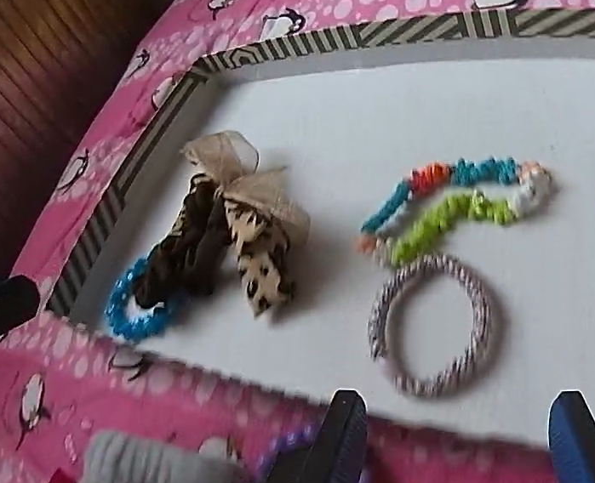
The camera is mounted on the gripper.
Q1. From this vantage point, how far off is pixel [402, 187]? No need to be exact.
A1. 10 inches.

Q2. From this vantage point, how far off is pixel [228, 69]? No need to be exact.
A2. 16 inches.

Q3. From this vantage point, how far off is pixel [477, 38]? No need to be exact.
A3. 11 inches.

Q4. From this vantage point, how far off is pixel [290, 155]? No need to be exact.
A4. 13 inches.

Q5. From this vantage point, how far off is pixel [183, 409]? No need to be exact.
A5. 10 inches.

